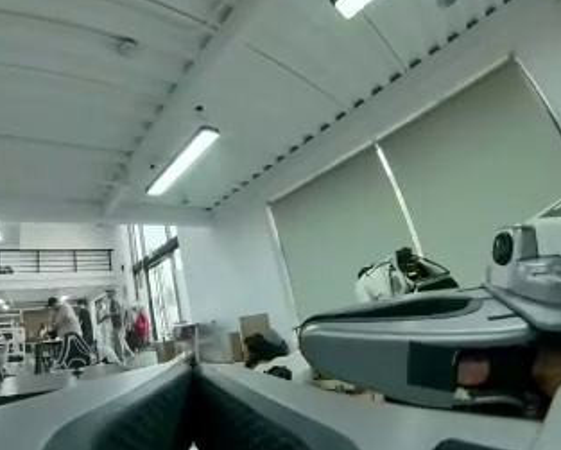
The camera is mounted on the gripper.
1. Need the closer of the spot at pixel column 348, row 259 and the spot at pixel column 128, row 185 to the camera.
The spot at pixel column 128, row 185.
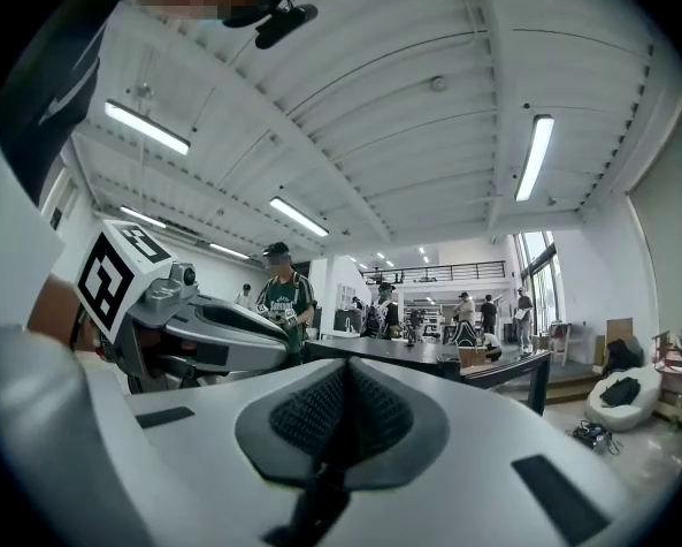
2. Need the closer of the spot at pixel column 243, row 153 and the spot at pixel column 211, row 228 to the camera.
The spot at pixel column 243, row 153.
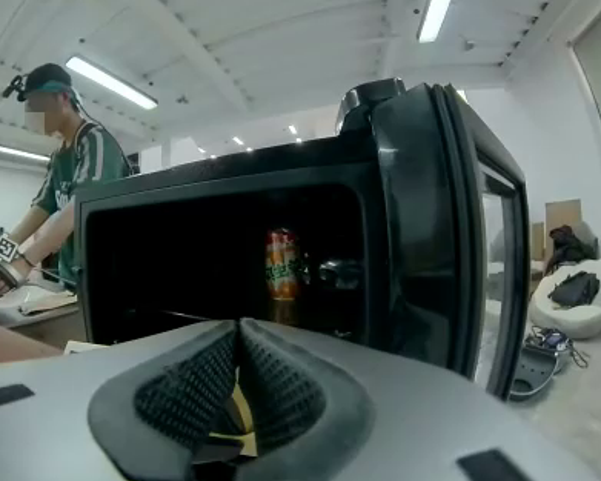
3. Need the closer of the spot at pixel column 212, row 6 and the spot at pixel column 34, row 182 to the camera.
The spot at pixel column 212, row 6.
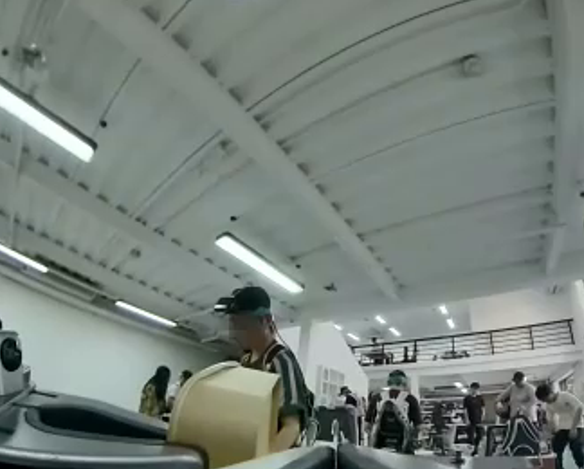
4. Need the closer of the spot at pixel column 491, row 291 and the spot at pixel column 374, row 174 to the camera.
The spot at pixel column 374, row 174.
